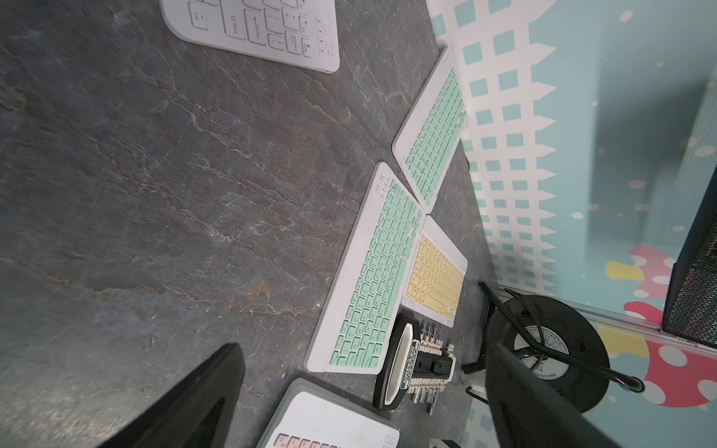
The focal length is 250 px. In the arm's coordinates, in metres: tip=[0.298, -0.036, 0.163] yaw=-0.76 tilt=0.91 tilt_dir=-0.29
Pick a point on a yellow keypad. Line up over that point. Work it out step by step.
Yellow keypad: pixel (437, 279)
Spot straight below the gripper: (215, 275)
Error right in the picture ≈ 0.379 m
Error up in the picture ≈ -0.097 m
Picture right, in the arm's axes = (cos(yaw), sin(yaw)) = (cos(-0.76), sin(-0.76)) = (0.725, -0.689)
Picture up, in the arm's axes = (-sin(yaw), cos(yaw)) = (0.689, 0.725)
Move = error right × picture right + error up × picture up = 0.379 × (0.725, -0.689) + (-0.097) × (0.689, 0.725) = (0.208, -0.331) m
Goal = tip + move = (0.298, -0.036) + (0.208, -0.331) = (0.506, -0.367) m
Length of the move = √(0.208² + (-0.331)²) = 0.391 m
Lined up to begin with (within 0.02 m)? 0.391 ≥ 0.02, so no
